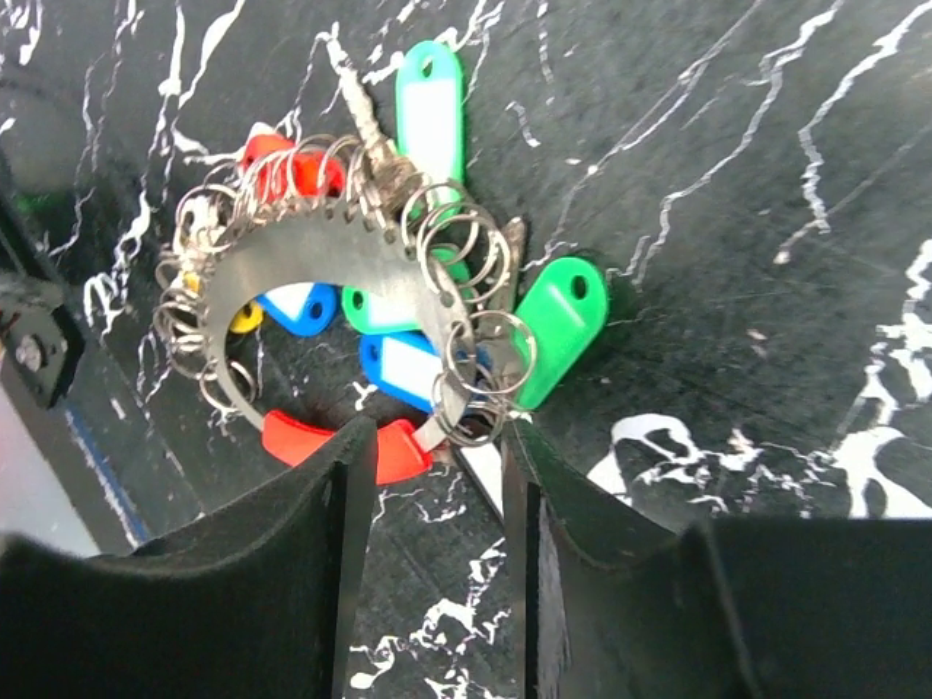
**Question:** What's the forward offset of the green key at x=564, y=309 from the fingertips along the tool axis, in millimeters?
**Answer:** 26 millimeters

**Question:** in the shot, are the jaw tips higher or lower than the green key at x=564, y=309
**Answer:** Lower

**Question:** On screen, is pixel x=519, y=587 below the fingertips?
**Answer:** Yes

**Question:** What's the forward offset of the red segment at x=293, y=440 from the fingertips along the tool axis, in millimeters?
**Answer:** 41 millimeters

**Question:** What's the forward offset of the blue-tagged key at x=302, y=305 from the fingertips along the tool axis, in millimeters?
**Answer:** 66 millimeters

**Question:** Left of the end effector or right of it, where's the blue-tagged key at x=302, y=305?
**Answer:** Left

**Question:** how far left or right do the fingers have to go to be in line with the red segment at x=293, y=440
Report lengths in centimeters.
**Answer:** Left: 5.5 centimeters

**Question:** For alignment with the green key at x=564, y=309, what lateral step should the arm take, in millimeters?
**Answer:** Right: 32 millimeters

